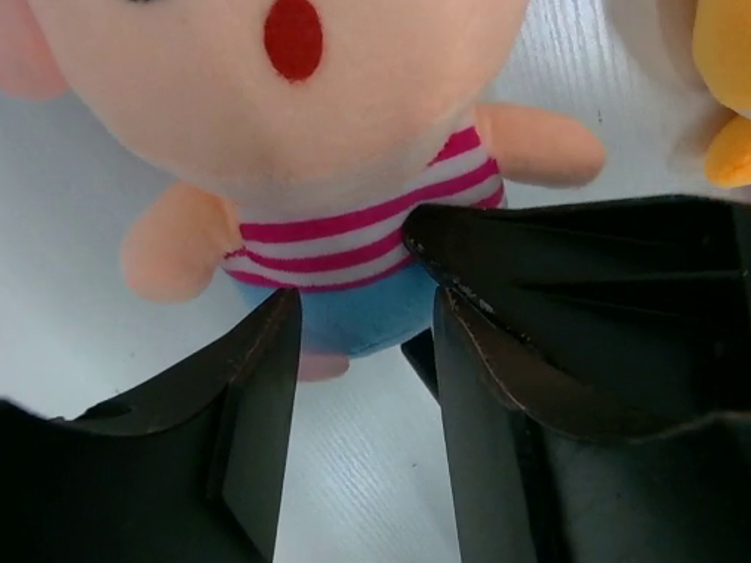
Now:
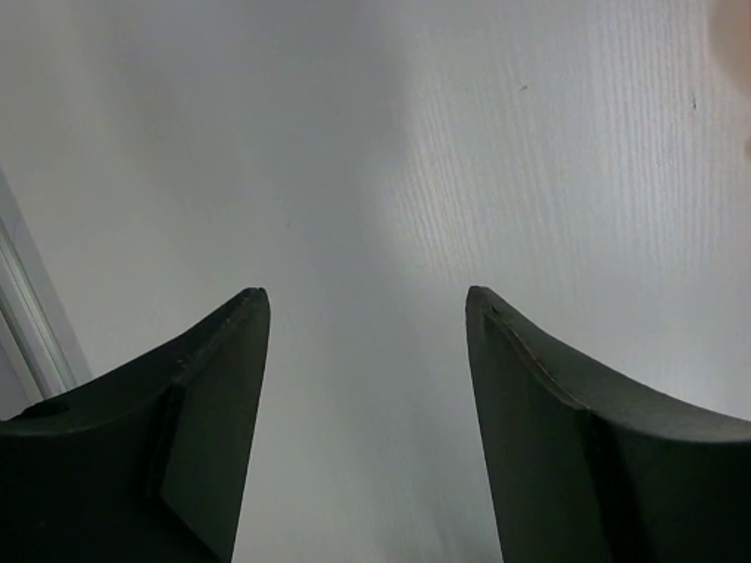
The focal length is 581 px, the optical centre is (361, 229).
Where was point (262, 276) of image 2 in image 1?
hidden
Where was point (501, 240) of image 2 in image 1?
hidden
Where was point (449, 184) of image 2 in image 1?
hidden
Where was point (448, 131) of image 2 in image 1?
hidden
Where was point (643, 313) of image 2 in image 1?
hidden
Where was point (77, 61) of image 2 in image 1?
out of view
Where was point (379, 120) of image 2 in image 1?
hidden
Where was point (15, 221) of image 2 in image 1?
out of view
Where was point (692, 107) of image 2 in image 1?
[597, 123]
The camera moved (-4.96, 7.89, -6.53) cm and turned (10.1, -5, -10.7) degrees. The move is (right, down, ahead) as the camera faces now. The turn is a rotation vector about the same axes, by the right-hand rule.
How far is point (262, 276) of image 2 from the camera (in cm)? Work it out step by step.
Match in image 1: hidden, so can't triangulate
Depth ≈ 31.4 cm
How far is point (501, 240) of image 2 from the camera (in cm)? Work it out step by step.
Match in image 1: hidden, so can't triangulate
Depth ≈ 30.8 cm
